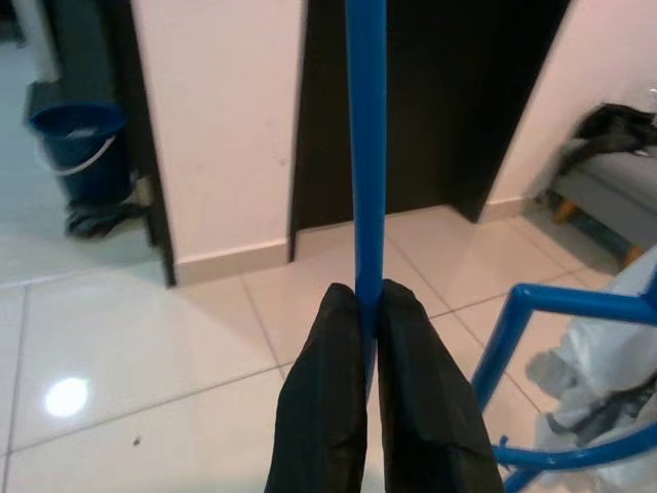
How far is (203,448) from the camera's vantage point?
88.0cm

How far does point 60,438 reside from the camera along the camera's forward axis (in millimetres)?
865

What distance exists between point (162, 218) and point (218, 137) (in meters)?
0.253

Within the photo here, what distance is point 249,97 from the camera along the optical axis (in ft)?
3.118

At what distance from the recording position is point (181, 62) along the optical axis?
2.800 ft

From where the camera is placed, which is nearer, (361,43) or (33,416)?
(361,43)

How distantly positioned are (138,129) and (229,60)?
249mm

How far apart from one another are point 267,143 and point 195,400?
62.9 cm

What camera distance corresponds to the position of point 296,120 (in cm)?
103.7

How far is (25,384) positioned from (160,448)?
35.0 cm

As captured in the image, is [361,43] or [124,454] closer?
[361,43]

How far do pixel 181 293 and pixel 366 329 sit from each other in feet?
3.856

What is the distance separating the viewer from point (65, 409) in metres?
0.902

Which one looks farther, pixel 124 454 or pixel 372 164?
pixel 124 454

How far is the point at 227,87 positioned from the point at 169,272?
0.528 meters

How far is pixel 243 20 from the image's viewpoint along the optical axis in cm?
85.0

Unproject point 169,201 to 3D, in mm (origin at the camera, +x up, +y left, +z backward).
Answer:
(105, 397, -1028)

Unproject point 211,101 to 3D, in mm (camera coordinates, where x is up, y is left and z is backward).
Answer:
(315, 263, -921)

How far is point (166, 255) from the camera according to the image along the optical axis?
1116 millimetres

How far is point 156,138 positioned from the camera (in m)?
0.924

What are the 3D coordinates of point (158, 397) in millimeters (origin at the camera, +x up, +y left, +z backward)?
(-345, 391, -944)
